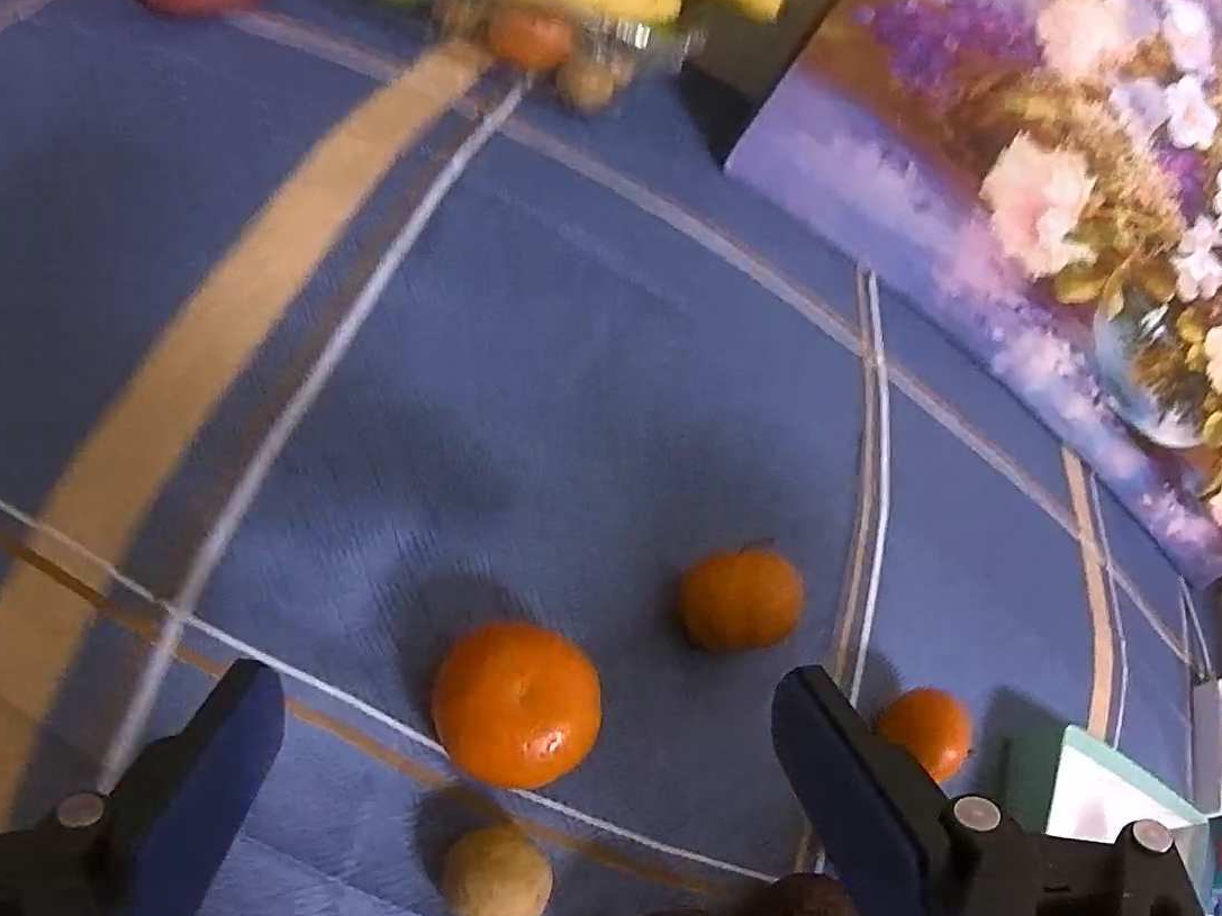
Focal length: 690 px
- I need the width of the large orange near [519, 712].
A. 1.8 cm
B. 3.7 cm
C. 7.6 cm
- B
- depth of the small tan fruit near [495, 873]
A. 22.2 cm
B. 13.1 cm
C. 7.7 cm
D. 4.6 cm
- B
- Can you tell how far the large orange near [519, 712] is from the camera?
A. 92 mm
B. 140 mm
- B
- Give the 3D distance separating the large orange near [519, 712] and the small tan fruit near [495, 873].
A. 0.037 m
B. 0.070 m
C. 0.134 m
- A
